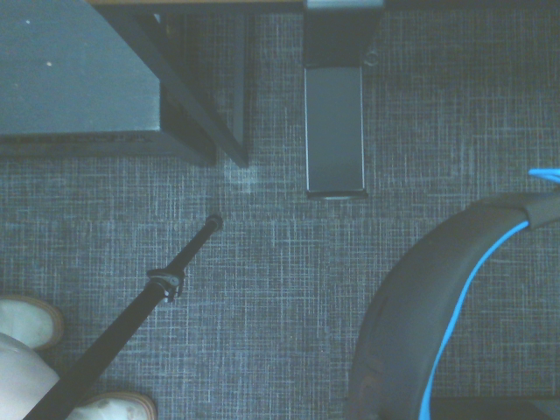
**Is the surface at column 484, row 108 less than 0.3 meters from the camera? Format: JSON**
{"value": false}

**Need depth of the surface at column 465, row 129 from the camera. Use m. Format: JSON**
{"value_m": 0.726}

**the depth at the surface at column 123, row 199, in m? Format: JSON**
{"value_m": 0.757}

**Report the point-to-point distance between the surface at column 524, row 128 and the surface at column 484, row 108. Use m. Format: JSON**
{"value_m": 0.060}

